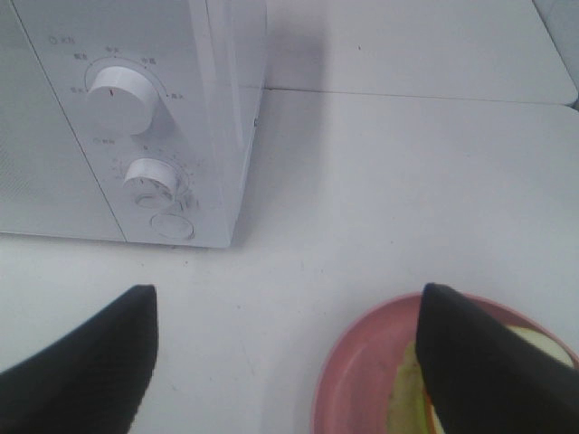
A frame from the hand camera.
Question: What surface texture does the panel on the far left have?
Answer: It is covered in a fine pattern of tiny dots, like mesh or speckling.

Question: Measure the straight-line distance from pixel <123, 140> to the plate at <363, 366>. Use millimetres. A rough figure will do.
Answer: about 244 millimeters

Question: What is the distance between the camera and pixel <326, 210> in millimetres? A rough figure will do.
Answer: about 450 millimeters

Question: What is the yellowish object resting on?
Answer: A round reddish dish

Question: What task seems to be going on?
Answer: The gripper seems to be reaching toward the items on a round reddish dish, perhaps to pick one up or place one.

